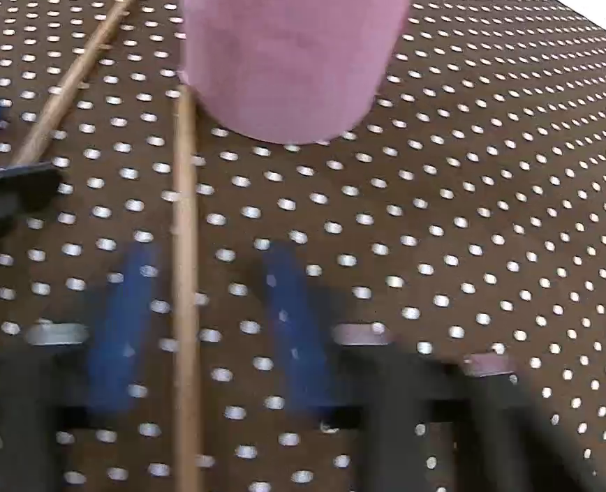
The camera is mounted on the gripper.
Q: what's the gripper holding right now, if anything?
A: it doesn't seem to be holding anything, as its blue fingers are open on either side of a thin wooden stick.
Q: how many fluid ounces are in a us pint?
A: 16 fluid ounces
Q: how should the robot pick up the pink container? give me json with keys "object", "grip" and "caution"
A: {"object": "pink container", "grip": "close gently on its sides", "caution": "keep it upright and don't squeeze too hard"}
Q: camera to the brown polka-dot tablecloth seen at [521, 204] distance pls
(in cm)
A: roughly 15.9 centimeters
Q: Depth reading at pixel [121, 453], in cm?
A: roughly 10.0 centimeters
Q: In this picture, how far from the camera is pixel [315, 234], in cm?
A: roughly 13.7 centimeters
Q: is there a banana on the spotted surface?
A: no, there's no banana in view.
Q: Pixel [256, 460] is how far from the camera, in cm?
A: roughly 10.7 centimeters
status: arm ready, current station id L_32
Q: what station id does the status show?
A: L_32
